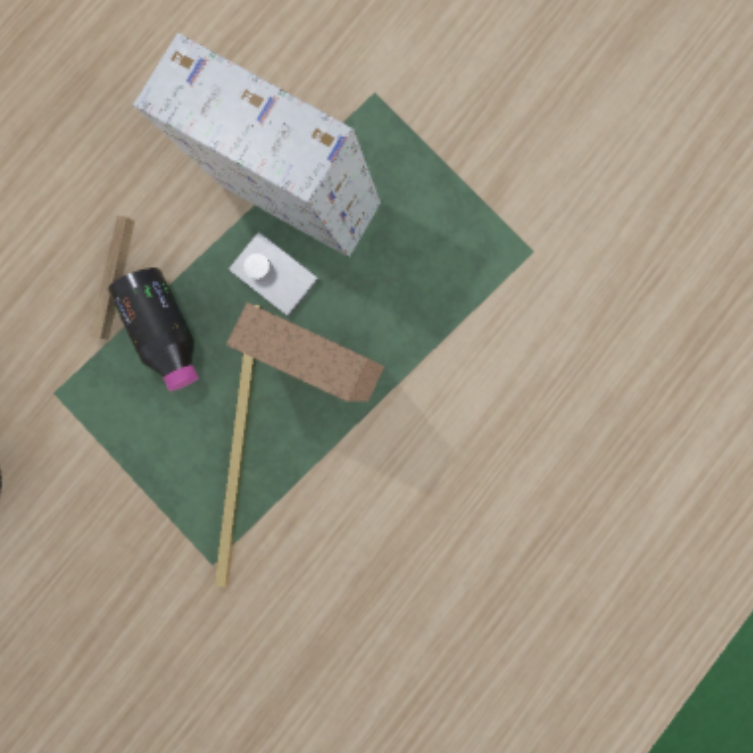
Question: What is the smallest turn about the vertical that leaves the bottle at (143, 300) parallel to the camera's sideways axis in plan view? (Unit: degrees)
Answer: 63

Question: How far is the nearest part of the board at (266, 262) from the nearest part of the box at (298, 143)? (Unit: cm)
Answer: 2.3

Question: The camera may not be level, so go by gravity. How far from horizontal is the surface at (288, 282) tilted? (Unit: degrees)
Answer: 0

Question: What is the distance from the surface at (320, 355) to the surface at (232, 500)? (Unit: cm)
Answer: 22.4

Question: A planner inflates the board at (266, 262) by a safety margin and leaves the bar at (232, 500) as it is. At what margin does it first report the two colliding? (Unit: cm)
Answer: 0.9

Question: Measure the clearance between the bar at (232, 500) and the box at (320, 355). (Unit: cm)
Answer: 1.5

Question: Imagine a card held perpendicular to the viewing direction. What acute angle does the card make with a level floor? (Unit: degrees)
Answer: 6

